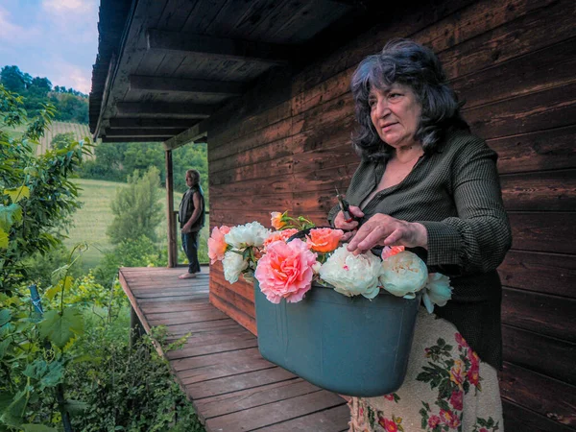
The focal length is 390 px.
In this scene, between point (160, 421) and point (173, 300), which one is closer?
point (160, 421)

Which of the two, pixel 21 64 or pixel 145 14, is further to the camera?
pixel 21 64

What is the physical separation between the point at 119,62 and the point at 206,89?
2.76ft

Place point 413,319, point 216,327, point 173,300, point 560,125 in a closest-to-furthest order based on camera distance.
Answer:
point 413,319, point 560,125, point 216,327, point 173,300

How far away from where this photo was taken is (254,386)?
2.57 metres

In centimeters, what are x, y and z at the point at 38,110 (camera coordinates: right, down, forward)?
(-218, -92, 343)

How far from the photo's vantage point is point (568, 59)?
127 centimetres

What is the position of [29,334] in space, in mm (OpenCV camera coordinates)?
(-749, 343, 1134)

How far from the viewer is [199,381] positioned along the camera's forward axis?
2611mm

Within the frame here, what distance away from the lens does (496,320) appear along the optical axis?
84 cm

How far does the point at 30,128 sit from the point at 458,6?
11.2ft

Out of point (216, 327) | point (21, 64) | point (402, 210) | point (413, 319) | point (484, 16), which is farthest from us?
point (21, 64)

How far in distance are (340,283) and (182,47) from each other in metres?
2.12

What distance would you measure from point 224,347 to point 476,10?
294 cm

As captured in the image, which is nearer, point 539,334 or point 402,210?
point 402,210

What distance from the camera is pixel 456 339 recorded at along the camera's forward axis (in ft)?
2.66

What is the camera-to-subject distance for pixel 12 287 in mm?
2205

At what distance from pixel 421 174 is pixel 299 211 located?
79.1 inches

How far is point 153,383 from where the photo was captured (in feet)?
9.32

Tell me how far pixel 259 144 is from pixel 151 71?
3.44 feet

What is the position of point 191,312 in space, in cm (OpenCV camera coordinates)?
(-109, 109, 444)

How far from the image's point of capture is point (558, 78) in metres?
1.30

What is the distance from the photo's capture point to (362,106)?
41.9 inches
